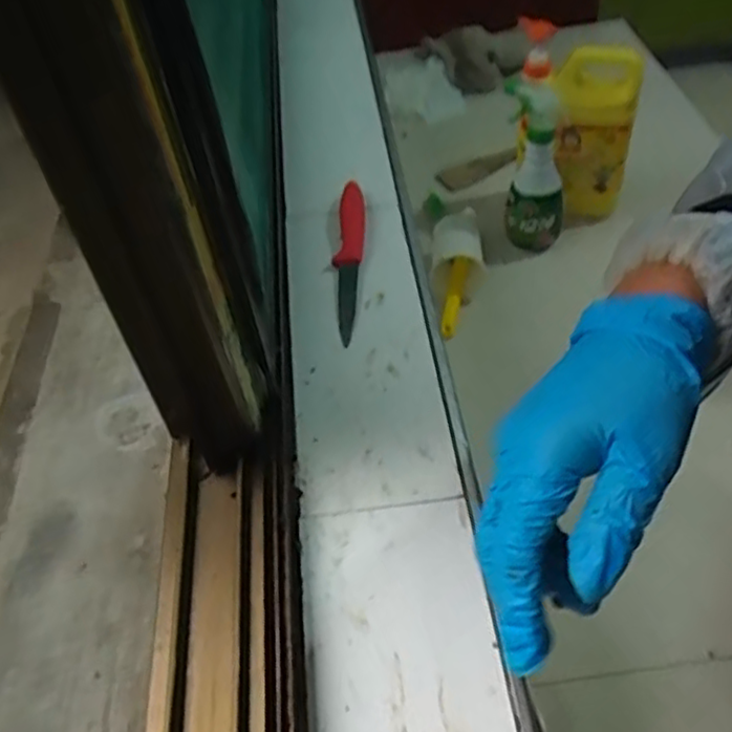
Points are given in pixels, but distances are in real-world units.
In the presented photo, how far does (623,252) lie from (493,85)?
24.68 inches

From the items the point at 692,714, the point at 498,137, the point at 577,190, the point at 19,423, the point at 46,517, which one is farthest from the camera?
the point at 19,423

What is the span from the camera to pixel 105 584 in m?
0.434

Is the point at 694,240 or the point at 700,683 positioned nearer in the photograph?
the point at 694,240

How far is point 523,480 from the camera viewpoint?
0.291 m

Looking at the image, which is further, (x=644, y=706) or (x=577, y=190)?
(x=577, y=190)

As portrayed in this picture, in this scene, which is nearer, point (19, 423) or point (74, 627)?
point (74, 627)

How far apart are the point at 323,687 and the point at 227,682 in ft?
0.160

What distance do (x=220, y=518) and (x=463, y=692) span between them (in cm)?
16.9

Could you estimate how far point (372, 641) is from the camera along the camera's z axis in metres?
0.390

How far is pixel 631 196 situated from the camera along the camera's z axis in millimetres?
1055

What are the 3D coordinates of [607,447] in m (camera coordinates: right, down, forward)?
(0.094, 0.031, 0.286)

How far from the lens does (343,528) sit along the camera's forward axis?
440 mm

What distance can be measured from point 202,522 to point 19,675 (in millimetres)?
125

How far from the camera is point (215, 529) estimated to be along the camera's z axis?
1.429ft

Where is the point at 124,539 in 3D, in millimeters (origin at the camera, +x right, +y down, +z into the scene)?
(-149, 107, 454)

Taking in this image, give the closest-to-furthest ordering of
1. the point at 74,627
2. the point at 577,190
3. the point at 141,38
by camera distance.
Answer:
the point at 141,38 < the point at 74,627 < the point at 577,190

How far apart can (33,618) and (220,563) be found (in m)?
0.112

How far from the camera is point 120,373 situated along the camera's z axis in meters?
0.552

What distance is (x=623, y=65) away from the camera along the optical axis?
3.165 feet

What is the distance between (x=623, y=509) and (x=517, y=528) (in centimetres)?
4.0

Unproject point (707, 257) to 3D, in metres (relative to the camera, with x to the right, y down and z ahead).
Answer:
(0.146, -0.046, 0.315)

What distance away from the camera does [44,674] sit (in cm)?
40.2
